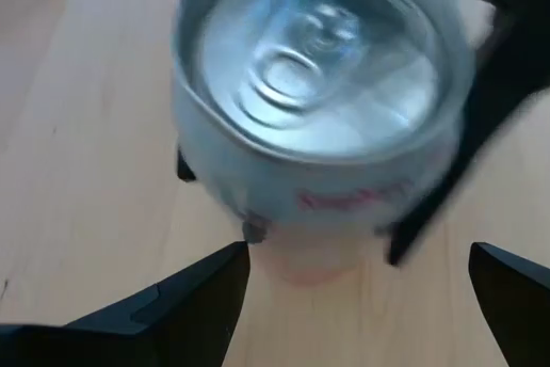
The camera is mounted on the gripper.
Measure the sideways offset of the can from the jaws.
left 11 mm
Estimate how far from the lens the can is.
85 mm
